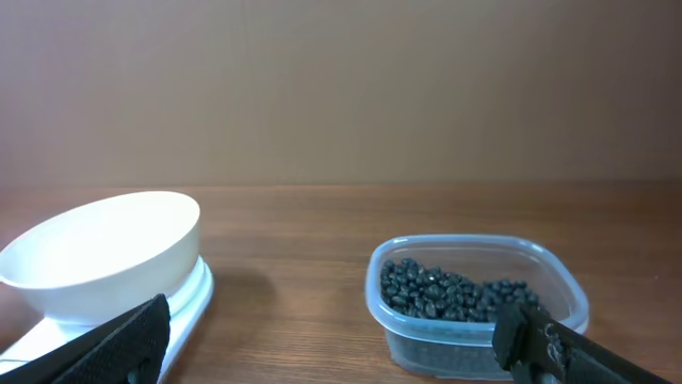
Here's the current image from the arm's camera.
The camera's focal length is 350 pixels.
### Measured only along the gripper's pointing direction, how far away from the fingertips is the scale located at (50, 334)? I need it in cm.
16.0

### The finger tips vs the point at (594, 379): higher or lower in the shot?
higher

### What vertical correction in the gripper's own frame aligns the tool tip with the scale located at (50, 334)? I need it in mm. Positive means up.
-182

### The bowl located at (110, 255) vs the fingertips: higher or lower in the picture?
higher

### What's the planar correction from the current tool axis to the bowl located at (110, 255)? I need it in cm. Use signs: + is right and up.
(-24.7, -14.5)

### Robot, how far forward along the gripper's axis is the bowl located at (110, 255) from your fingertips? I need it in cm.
23.4

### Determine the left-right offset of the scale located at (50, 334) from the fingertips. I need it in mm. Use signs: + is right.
-268

